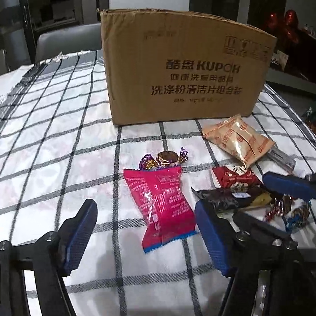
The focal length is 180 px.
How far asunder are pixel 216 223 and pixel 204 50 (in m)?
0.18

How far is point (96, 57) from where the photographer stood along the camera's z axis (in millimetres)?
459

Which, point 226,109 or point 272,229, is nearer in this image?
point 272,229

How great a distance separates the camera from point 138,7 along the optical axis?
92.1cm

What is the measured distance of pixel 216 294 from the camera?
4.34 inches

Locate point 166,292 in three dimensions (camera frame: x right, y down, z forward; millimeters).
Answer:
(9, 109, 112)

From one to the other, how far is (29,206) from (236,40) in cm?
30.5

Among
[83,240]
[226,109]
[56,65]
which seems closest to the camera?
[83,240]

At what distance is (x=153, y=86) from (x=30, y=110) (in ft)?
0.82

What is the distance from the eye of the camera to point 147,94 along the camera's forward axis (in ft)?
0.67

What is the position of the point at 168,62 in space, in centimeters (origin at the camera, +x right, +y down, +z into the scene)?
(1.3, -10.6, 17.6)

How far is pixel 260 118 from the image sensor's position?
0.916 feet

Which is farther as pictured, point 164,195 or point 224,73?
point 224,73

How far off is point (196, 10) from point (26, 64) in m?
3.13

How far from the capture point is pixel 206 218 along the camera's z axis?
97 mm

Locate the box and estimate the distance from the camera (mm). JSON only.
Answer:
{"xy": [185, 70], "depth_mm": 188}

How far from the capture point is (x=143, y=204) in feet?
0.46

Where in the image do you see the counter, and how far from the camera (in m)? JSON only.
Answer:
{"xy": [39, 145], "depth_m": 0.208}

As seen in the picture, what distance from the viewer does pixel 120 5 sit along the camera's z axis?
34.78 inches
